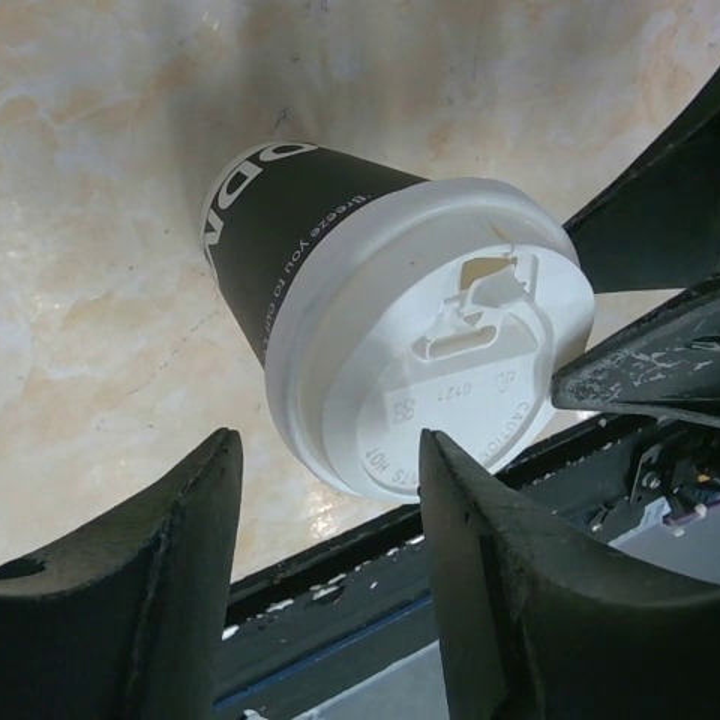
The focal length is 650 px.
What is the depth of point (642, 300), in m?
0.392
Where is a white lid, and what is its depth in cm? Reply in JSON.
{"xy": [438, 308], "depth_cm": 14.4}
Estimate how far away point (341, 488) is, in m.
0.170
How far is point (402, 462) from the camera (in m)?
0.170
